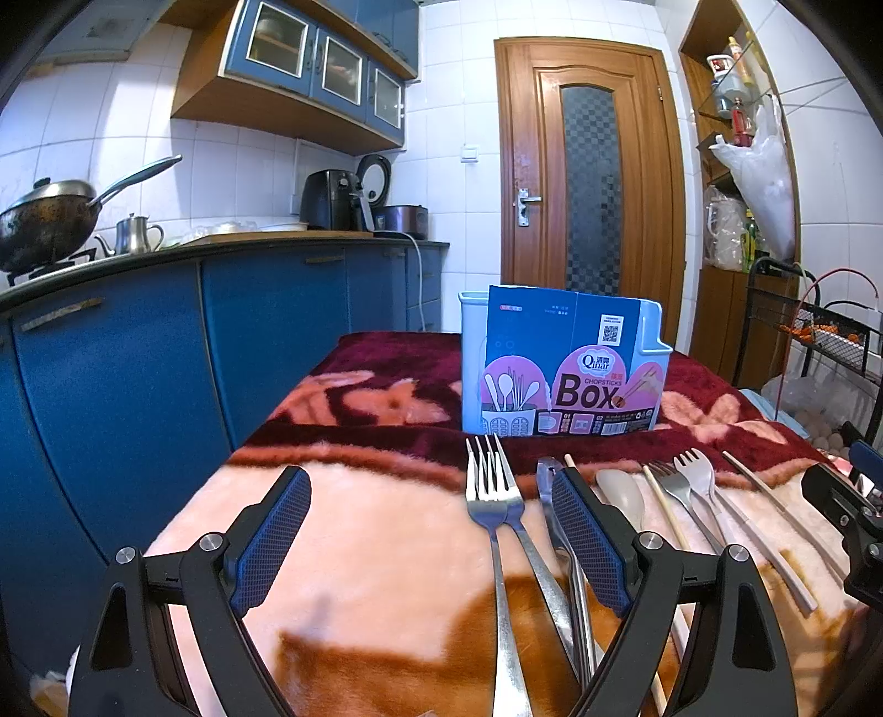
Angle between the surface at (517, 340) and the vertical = 3°
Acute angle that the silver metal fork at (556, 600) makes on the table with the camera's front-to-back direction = 9°
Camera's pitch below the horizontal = 18°
